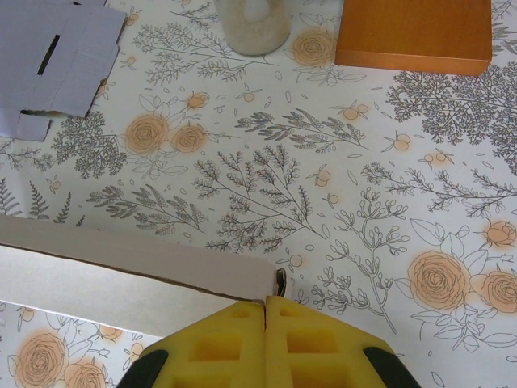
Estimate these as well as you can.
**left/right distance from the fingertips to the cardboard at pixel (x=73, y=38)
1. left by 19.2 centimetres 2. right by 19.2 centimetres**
1. left by 19.2 centimetres

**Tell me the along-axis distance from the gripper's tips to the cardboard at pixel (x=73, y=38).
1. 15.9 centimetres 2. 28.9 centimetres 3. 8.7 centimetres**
2. 28.9 centimetres

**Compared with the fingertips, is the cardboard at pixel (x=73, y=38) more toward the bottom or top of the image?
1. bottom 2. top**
2. top

